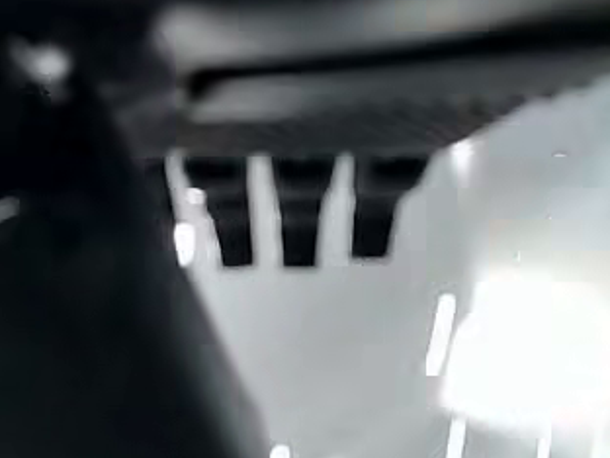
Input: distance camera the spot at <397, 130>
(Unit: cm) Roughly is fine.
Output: 9 cm
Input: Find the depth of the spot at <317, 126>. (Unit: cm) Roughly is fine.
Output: 8 cm
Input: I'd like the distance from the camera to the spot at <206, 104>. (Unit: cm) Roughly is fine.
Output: 7 cm
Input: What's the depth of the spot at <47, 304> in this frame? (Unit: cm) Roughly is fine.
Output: 6 cm
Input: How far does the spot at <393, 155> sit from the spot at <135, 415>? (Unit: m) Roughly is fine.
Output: 0.07 m
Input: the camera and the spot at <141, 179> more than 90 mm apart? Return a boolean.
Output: False
